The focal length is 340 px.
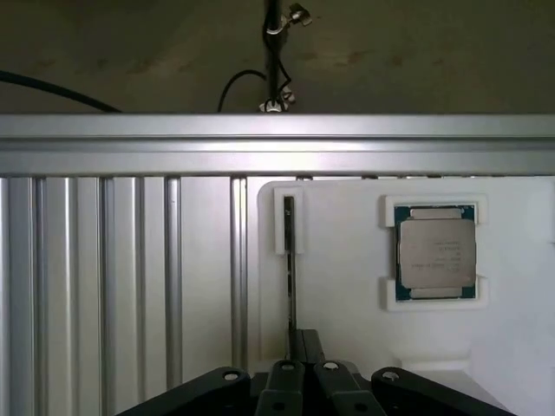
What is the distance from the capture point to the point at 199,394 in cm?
8.9

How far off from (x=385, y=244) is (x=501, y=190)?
0.254 feet

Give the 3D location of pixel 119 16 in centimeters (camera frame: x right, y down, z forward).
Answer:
(-50.3, -62.3, 107.8)

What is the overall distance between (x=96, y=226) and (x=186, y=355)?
0.095m

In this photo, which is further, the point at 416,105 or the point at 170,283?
the point at 416,105

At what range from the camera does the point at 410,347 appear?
198mm

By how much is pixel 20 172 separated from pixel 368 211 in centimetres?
20.9

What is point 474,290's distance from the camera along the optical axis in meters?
0.189

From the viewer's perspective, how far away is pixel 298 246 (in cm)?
17.8

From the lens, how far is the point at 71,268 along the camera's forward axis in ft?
0.671

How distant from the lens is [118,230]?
0.673 feet

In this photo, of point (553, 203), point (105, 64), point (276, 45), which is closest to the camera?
point (553, 203)

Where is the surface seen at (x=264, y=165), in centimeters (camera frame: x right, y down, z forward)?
(-0.7, -2.8, 20.5)

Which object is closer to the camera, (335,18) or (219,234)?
(219,234)

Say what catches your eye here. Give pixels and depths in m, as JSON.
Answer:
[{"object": "white tray", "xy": [347, 286], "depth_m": 0.199}, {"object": "ram", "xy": [290, 261], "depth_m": 0.186}, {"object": "processor", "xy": [434, 251], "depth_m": 0.186}]

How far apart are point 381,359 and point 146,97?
108.7cm

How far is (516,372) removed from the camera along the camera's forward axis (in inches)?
7.86

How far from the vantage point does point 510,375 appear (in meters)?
0.200
